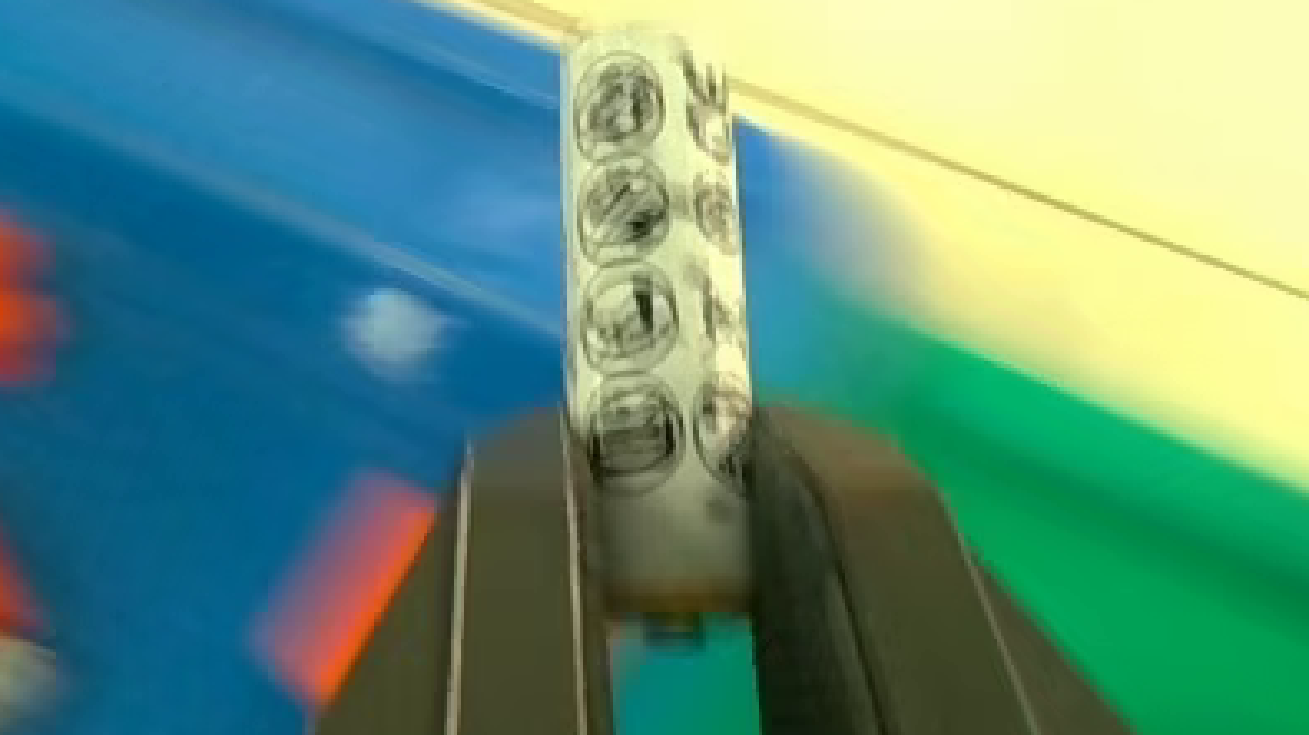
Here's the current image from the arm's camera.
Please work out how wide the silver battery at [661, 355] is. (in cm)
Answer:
approx. 1.3 centimeters
